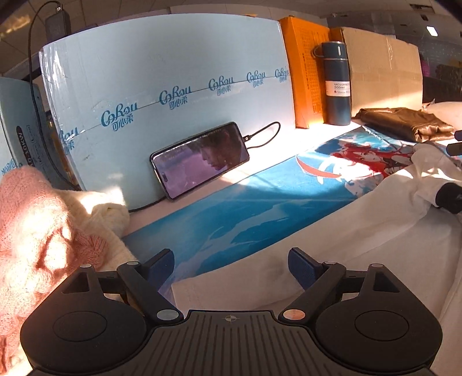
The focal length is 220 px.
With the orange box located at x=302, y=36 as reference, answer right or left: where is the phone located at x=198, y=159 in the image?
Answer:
left
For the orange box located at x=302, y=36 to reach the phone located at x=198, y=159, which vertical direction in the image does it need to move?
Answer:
down
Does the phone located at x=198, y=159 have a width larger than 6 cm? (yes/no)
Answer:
yes
